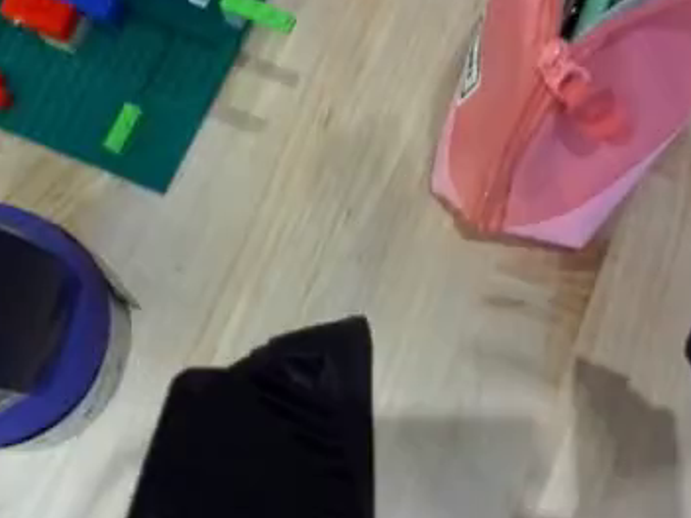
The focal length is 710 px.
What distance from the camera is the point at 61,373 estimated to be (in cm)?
27.2

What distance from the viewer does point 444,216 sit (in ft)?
1.095

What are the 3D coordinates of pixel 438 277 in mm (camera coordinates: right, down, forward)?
(43, 9, 326)

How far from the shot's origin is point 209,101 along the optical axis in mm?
354

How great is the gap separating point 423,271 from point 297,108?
10.2 cm

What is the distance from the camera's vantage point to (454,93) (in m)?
0.351

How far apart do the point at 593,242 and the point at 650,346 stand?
0.053m

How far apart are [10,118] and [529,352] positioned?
0.270m

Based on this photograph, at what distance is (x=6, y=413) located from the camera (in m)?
0.268

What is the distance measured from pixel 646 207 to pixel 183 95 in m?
0.228

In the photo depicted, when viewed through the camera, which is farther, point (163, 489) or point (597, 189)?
point (597, 189)

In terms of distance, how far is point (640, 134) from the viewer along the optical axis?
0.286 metres

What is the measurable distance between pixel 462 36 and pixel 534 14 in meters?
0.106

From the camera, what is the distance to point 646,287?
32.0 centimetres

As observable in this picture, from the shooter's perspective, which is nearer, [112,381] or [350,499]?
[350,499]

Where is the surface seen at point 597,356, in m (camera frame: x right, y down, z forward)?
(0.112, 0.043, 0.312)

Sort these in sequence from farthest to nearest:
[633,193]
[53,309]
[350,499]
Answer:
[633,193]
[53,309]
[350,499]

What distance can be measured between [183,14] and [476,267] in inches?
7.60

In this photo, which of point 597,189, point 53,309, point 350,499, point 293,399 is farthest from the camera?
point 597,189

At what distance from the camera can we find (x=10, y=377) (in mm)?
229

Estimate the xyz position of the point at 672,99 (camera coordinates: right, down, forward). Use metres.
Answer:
(0.129, -0.063, 0.280)

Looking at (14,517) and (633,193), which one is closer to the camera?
(14,517)

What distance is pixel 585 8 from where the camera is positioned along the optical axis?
32.1 centimetres
